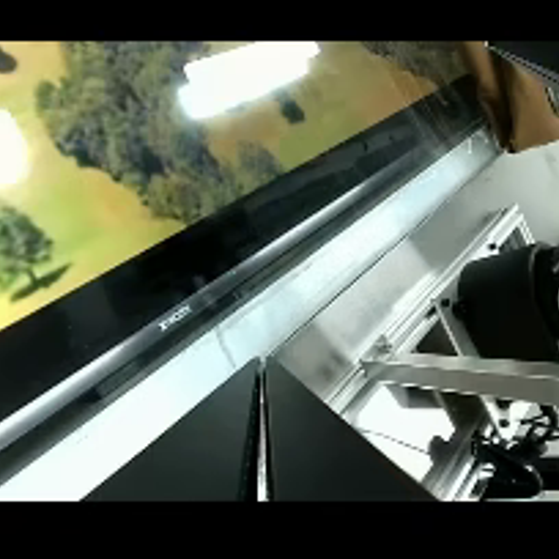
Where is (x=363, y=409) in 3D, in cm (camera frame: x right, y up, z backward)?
(6.3, -9.9, -50.0)

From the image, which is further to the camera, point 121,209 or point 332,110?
point 332,110

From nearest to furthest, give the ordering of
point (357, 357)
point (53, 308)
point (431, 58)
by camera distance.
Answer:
point (53, 308) → point (357, 357) → point (431, 58)

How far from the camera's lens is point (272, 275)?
0.486 meters

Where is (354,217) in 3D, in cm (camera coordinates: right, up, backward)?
(6.5, 5.4, -57.4)

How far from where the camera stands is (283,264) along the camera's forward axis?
49.9cm

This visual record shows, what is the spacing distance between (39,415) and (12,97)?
18.1cm

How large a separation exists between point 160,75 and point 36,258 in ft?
0.558

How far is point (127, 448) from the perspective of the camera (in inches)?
14.42

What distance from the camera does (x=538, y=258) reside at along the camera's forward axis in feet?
1.915

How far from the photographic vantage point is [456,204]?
0.703 metres

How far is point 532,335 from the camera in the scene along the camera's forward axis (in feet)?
1.871

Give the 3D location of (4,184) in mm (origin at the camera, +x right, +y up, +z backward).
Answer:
(-152, 52, -358)

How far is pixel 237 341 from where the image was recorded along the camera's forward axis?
44.0 centimetres

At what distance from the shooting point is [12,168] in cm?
36.4

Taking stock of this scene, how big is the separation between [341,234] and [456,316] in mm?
140

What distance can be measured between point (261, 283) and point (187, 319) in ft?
0.240

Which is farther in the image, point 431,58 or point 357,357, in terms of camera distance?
point 431,58

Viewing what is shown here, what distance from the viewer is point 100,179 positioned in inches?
15.85

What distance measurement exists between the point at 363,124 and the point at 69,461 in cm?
41.1

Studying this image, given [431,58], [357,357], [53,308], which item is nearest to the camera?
[53,308]

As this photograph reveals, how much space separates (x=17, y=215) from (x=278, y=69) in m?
0.274
